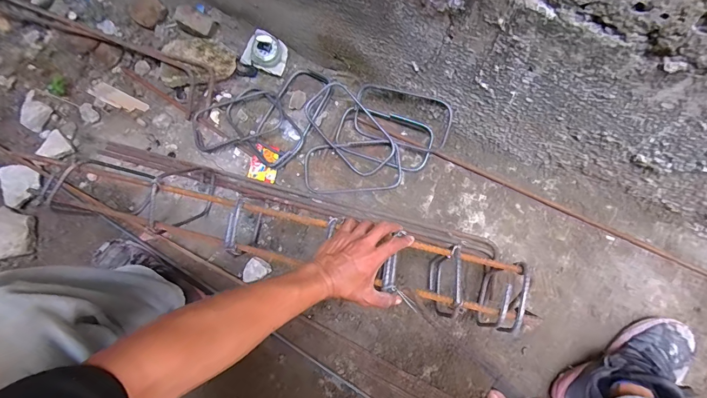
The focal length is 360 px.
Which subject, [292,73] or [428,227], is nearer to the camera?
[428,227]

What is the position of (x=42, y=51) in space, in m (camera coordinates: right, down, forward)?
(-0.733, -0.349, 0.855)

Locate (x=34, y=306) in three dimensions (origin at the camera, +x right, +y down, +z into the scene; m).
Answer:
(-0.264, 0.089, 0.300)

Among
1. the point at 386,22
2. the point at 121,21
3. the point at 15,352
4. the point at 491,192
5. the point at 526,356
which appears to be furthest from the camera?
the point at 121,21

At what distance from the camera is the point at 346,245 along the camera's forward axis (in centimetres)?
52.4

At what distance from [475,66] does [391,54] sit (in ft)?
0.546

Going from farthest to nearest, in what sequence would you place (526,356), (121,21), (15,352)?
(121,21), (526,356), (15,352)

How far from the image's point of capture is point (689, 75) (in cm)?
45.0

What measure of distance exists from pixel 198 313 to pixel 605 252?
30.46 inches

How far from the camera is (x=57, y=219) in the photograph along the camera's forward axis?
0.794 meters

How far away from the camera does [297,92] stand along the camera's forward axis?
83.7 cm

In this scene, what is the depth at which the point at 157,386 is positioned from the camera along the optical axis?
0.298m

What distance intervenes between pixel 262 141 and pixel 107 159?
1.188 ft

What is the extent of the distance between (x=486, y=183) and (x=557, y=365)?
38.0 centimetres

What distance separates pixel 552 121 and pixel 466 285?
34.5 centimetres

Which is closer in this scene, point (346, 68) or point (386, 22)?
point (386, 22)

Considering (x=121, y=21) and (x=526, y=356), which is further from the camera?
(x=121, y=21)

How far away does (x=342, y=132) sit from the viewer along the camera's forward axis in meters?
0.811

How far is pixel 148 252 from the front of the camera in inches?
29.29

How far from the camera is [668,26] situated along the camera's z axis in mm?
414

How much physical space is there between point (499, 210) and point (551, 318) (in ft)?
0.762

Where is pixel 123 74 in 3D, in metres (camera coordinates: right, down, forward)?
(-0.547, -0.296, 0.861)

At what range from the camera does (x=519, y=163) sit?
778mm
